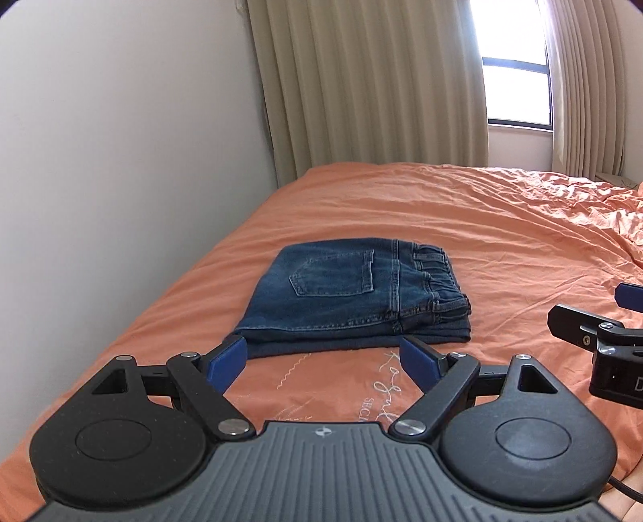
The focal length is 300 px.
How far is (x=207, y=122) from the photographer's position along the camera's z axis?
1.294m

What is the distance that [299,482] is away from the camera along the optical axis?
4.6cm

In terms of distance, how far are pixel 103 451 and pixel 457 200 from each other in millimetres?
936

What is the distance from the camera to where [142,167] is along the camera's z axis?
0.932 metres

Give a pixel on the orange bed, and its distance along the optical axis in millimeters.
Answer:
[461,225], 676 millimeters

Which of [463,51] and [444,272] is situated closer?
[444,272]

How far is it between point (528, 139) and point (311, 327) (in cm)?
205.4

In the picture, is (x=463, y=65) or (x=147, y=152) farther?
(x=463, y=65)

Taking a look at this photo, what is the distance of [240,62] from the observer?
1491 millimetres

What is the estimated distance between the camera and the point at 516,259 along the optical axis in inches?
20.69

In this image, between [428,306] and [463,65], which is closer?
[428,306]

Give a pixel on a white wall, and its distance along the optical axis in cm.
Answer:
(120,160), 82.6 cm

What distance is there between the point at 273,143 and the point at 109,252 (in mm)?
1436

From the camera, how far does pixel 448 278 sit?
41.1 cm

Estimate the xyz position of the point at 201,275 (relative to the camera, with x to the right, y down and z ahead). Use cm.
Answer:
(-25.1, 1.0, 59.1)

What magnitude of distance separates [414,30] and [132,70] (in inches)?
58.54

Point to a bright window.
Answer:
[518, 92]

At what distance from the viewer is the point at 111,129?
75.9cm

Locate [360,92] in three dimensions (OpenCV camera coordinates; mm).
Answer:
(232, -1099, 1620)

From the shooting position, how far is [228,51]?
1363mm
